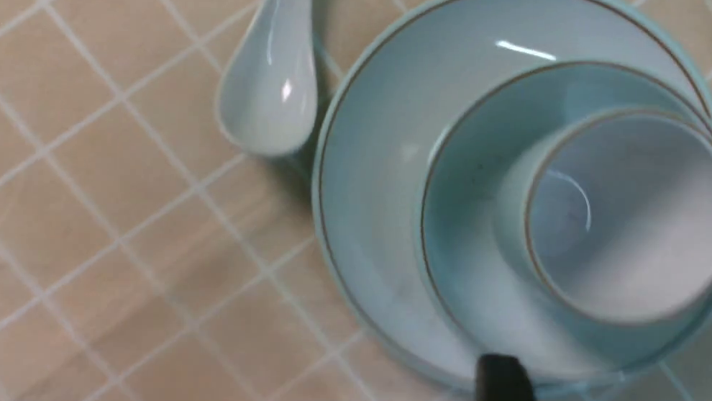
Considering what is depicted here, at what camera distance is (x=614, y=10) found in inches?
10.56

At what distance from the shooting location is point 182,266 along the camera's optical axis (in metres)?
0.28

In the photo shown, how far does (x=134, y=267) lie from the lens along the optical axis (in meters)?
0.28

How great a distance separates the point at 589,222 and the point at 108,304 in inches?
8.17

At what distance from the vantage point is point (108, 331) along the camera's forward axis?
27.9cm

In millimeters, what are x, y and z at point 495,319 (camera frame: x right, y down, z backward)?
(60, 51, -277)

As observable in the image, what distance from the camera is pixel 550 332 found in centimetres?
27.9

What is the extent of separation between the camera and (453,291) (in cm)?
26.1

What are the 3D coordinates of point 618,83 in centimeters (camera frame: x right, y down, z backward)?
(9.8, -4.4, -24.2)

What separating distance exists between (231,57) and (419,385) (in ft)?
0.54

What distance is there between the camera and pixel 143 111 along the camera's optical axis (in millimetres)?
277

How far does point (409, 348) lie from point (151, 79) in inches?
6.05

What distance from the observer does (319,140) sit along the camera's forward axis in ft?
0.87

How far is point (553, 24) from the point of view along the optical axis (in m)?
0.27

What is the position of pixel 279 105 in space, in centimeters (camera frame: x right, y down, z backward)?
(-3.0, -3.8, -26.6)

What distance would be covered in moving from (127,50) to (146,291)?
3.91 inches

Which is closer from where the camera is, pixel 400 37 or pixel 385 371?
pixel 400 37

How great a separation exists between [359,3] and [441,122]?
0.06 meters
